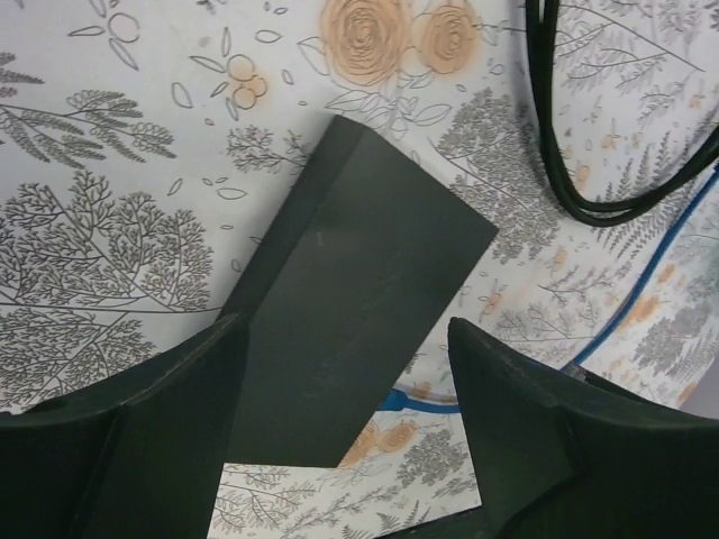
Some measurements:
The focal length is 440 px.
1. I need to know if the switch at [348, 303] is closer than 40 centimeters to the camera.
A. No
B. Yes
B.
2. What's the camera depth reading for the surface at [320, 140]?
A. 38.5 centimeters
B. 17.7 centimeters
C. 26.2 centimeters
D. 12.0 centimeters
B.
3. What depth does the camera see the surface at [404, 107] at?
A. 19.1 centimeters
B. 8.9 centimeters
A.
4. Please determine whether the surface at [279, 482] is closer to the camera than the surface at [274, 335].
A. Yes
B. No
B.
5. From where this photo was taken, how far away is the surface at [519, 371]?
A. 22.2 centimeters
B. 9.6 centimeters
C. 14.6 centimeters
B.
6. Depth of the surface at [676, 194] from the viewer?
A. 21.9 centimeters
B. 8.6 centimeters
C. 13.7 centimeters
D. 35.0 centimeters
D.
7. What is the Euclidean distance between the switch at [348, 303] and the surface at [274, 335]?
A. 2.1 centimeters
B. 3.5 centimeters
B.
